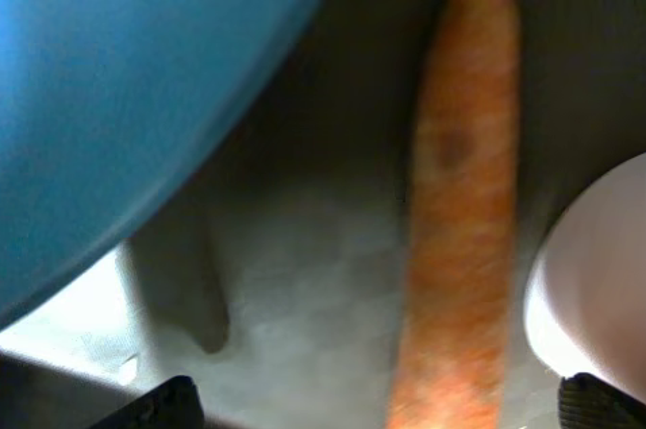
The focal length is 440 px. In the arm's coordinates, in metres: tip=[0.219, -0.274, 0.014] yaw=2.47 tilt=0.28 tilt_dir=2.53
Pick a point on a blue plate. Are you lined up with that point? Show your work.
Blue plate: at (99, 88)
Where the gripper would land: (350, 333)
Offset right in the picture ≈ -0.046 m
Offset up in the picture ≈ 0.063 m
Picture right, in the arm's axes = (cos(yaw), sin(yaw)) = (cos(2.47), sin(2.47)) = (-0.783, 0.622)
Picture up, in the arm's axes = (-sin(yaw), cos(yaw)) = (-0.622, -0.783)
Move = offset right × picture right + offset up × picture up = -0.046 × (-0.783, 0.622) + 0.063 × (-0.622, -0.783) = (-0.003, -0.078) m
Goal = tip + move = (0.219, -0.274) + (-0.003, -0.078) = (0.216, -0.352) m
Distance to move = √((-0.003)² + (-0.078)²) = 0.078 m
Lined up (within 0.02 m)? 0.078 ≥ 0.02, so no
